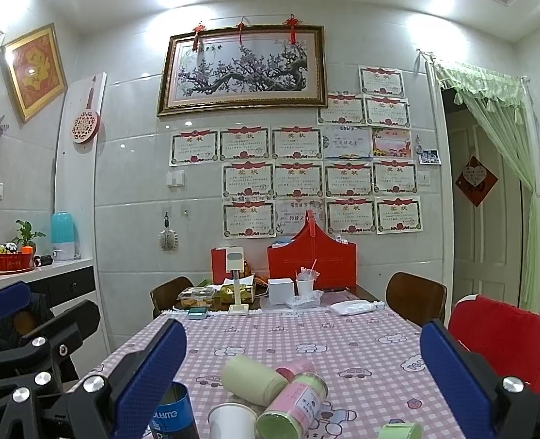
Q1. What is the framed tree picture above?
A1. The framed tree picture is above the rows of certificates on the wall.

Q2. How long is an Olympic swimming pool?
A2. 50 metres

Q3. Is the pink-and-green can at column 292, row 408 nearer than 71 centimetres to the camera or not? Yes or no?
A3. Yes

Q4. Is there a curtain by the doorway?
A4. Yes, a pale green curtain hangs by the doorway.

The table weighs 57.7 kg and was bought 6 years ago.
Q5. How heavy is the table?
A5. The table weighs 57.7 kg.

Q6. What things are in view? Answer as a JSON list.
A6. ["table", "checked tablecloth", "chairs", "certificates", "framed picture", "curtain", "door", "cups", "cans", "potted plant"]

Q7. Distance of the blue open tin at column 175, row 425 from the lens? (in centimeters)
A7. Approximately 29.3 centimetres

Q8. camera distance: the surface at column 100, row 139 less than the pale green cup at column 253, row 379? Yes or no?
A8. No

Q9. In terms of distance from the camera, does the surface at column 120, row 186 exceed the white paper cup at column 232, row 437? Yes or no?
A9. Yes

